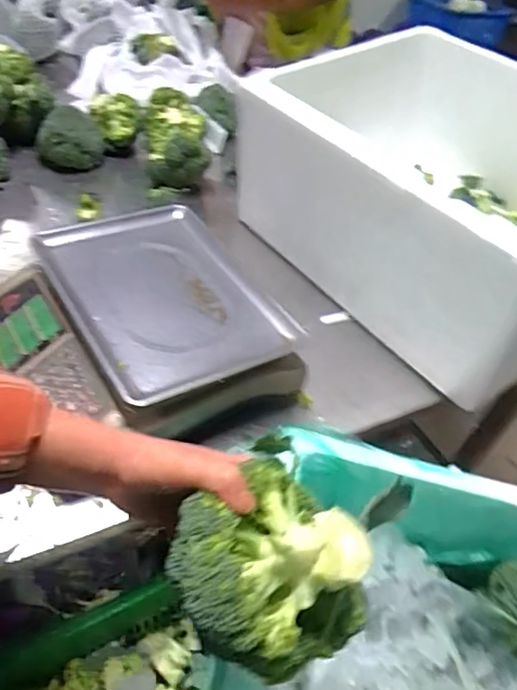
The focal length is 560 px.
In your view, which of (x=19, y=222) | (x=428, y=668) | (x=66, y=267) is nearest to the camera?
(x=428, y=668)

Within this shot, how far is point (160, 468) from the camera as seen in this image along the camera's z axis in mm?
374

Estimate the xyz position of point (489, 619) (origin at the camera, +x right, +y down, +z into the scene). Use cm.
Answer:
(24.3, 29.1, 59.6)

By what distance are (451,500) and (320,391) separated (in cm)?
22.5

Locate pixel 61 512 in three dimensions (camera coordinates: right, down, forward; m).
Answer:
(-0.217, 0.183, 0.594)

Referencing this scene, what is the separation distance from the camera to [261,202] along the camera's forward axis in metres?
0.996

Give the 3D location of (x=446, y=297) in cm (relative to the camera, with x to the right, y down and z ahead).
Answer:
(24.0, -6.0, 73.5)

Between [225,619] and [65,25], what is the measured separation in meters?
1.539

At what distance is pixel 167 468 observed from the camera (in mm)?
374

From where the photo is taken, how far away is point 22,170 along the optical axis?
1.069 meters

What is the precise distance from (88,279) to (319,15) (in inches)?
40.95

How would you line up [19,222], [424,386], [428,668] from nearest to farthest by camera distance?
1. [428,668]
2. [424,386]
3. [19,222]

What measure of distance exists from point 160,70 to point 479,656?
1.275m

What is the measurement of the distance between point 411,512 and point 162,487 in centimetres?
38.6

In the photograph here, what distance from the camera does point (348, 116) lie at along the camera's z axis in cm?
99.6

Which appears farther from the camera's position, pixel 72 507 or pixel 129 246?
pixel 129 246

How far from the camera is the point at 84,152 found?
105.4cm

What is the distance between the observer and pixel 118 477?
38.2cm

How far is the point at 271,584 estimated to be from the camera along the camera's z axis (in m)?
0.343

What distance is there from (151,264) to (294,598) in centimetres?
52.7

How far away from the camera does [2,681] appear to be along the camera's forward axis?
696 millimetres

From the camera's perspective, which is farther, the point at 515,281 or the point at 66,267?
the point at 66,267
